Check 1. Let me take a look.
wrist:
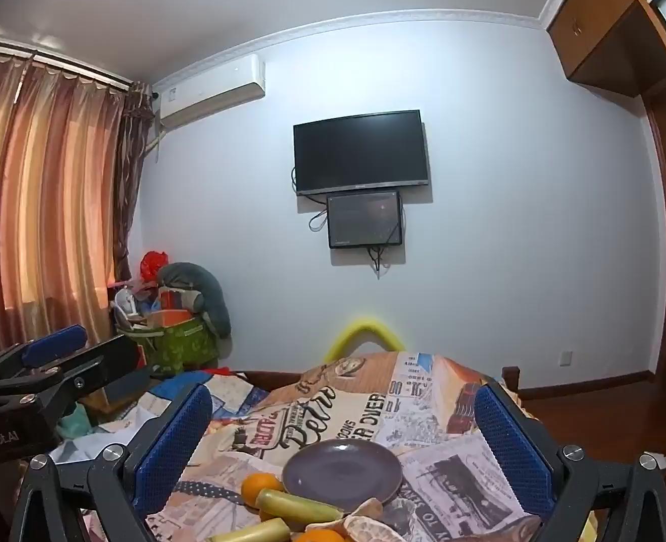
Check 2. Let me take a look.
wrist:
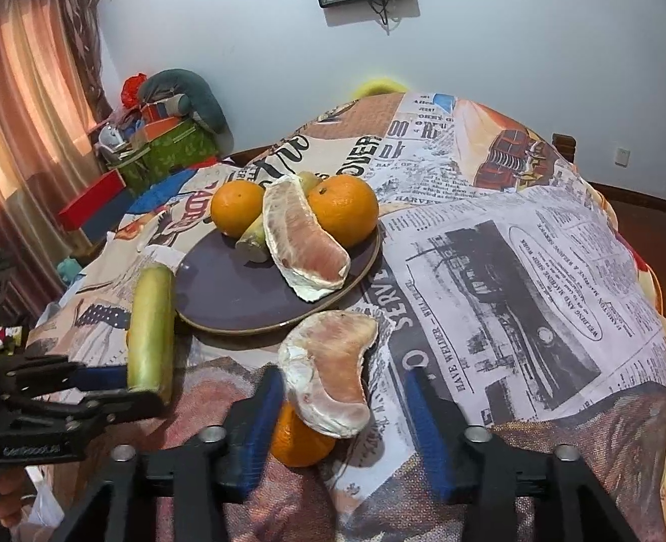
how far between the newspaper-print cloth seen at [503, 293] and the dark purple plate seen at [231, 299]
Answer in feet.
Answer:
0.7 feet
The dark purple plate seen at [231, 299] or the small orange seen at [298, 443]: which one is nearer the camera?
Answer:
the small orange
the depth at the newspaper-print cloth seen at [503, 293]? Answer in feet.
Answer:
0.7 feet
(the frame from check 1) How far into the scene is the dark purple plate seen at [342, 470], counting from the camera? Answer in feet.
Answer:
1.5 feet
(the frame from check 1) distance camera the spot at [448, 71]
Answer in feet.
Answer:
4.9 feet
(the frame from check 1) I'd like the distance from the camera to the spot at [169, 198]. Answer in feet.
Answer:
6.6 feet
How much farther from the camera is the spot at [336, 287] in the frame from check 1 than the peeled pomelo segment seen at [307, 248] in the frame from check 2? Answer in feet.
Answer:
5.0 feet
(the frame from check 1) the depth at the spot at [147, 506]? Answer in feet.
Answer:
0.2 feet
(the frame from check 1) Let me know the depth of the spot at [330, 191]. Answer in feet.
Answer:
5.5 feet
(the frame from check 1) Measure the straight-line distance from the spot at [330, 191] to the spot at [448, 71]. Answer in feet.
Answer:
3.5 feet
